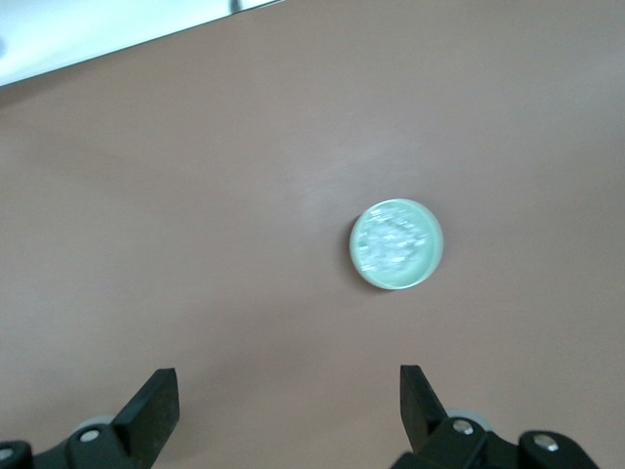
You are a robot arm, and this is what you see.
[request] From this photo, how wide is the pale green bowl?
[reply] ~14.5 centimetres
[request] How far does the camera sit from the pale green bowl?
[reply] ~59.2 centimetres
